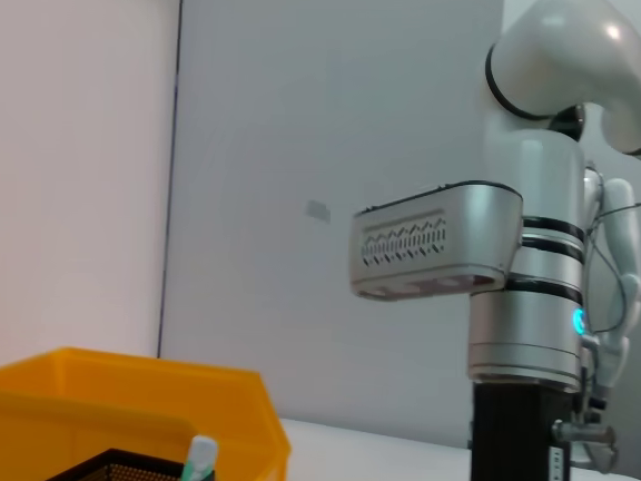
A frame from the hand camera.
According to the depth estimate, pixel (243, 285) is 34.0 inches from the camera.
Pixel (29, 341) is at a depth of 25.9 inches.
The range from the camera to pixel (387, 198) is 32.4 inches.
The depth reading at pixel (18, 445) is 18.7 inches.
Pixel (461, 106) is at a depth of 31.6 inches.
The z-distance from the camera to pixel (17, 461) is 18.7 inches.
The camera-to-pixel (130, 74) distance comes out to 30.5 inches.
